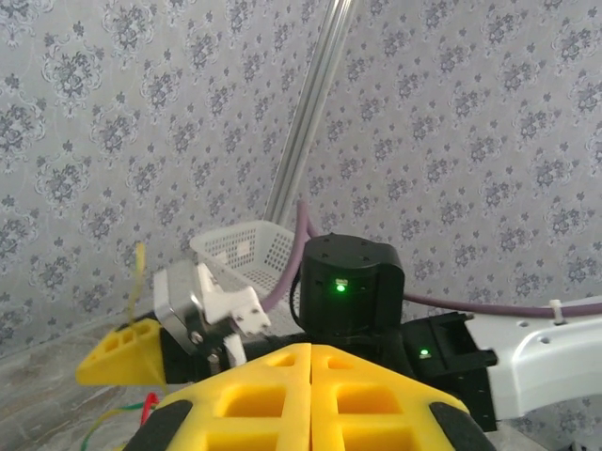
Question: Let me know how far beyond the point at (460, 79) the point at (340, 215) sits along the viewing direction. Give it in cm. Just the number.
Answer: 16.4

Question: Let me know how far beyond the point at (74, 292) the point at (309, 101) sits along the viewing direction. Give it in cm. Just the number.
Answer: 26.7

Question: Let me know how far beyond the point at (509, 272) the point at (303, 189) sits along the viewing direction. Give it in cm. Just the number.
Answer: 19.1

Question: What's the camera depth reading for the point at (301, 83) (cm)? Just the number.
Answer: 77.1

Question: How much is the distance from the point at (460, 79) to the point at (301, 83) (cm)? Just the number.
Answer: 31.0

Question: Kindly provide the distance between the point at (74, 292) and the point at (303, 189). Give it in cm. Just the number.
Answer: 50.5

